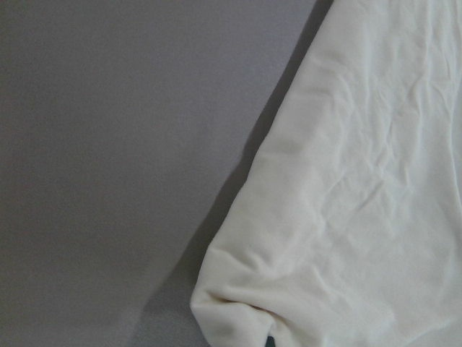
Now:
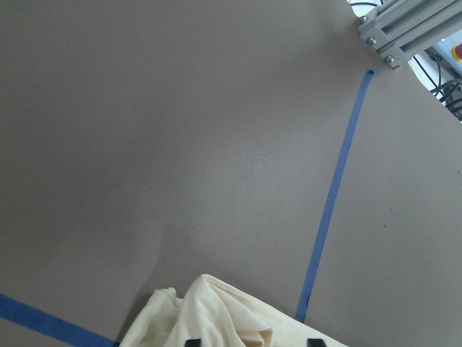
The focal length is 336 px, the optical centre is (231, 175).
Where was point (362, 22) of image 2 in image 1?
out of view
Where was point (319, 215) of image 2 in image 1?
out of view
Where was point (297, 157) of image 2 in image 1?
out of view
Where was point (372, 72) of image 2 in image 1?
out of view
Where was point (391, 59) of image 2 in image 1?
out of view
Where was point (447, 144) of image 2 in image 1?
out of view
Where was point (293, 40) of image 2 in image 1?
out of view
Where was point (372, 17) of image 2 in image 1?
out of view
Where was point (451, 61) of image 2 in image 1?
out of view
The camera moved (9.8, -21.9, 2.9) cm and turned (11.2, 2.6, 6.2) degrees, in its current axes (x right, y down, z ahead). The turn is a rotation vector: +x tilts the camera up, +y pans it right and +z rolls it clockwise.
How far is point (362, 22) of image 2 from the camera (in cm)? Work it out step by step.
Match in image 1: out of view, so can't triangulate
Depth: about 38.7 cm
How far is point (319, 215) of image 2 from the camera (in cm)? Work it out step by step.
Match in image 1: out of view, so can't triangulate
Depth: about 30.1 cm
